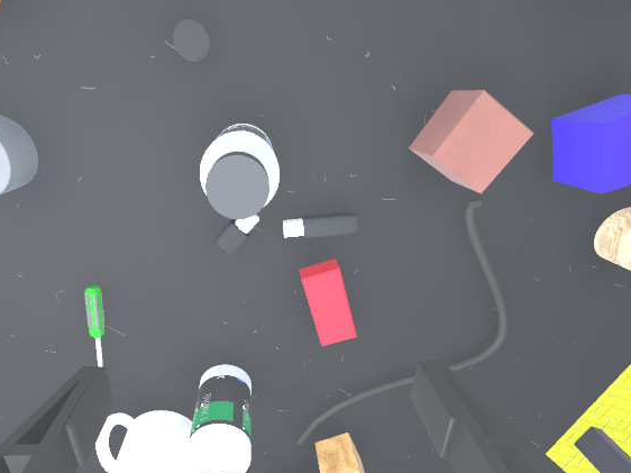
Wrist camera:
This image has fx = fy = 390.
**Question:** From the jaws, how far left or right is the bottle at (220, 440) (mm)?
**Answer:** 29 mm left.

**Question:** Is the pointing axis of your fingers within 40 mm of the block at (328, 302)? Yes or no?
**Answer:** No.

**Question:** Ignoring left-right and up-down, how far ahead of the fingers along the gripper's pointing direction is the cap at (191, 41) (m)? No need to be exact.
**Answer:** ~0.19 m.

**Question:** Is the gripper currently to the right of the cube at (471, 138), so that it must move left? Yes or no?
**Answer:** No.

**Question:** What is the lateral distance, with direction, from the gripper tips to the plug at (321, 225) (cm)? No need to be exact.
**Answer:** 5 cm right.

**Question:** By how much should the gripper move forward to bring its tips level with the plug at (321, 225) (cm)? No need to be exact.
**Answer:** ~19 cm.

